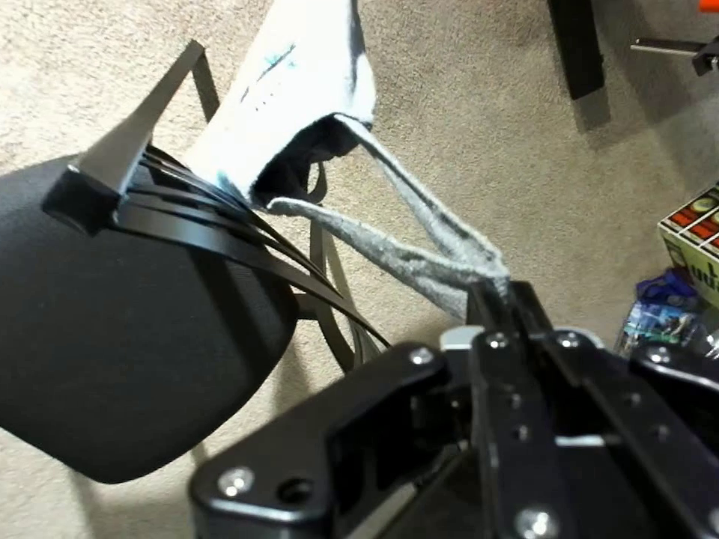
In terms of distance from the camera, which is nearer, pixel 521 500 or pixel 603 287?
pixel 521 500

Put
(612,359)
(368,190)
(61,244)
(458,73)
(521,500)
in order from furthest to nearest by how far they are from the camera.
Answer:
(368,190), (458,73), (61,244), (612,359), (521,500)

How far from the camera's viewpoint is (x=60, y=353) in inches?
29.20

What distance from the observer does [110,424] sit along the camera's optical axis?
0.806m

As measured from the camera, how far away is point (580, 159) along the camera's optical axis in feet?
4.269

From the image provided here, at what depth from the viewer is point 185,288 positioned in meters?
0.743

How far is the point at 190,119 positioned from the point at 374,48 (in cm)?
38.7

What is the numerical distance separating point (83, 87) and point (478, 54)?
29.97 inches

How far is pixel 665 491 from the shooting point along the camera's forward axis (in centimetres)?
7.3

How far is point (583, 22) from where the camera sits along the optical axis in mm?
1089

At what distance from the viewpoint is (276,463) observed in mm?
90

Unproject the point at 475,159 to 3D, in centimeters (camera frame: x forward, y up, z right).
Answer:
(124.9, 25.5, 26.9)

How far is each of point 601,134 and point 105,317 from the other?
3.683ft

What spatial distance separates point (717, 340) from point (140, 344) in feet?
4.648

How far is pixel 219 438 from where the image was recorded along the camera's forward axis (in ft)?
4.873

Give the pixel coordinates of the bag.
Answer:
[298,68]

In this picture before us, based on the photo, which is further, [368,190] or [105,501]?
[105,501]

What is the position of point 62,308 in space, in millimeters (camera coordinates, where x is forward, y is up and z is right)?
(716, -48, -366)
